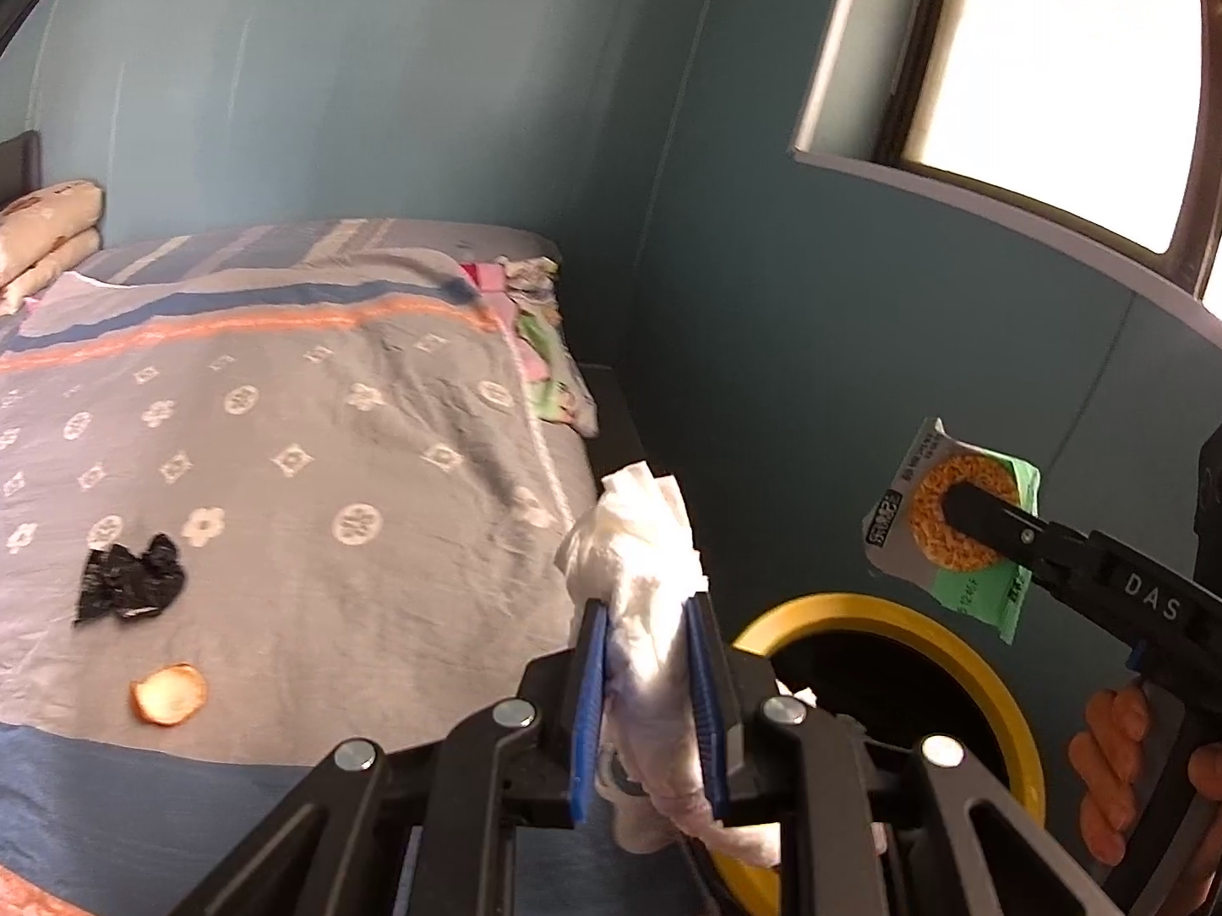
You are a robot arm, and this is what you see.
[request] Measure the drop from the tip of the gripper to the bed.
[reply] about 8.1 in
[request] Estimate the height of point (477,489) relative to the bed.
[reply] about 0.0 in
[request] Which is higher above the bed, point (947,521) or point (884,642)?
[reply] point (947,521)
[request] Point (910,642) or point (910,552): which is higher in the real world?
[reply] point (910,552)
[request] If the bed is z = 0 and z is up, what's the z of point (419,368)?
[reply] about 1.0 in
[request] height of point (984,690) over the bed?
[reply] about 1.6 in
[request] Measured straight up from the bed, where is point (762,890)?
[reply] about 2.5 in
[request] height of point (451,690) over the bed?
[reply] about 0.0 in
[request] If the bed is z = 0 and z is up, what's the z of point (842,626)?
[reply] about 1.5 in
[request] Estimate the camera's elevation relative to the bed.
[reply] about 12.3 in
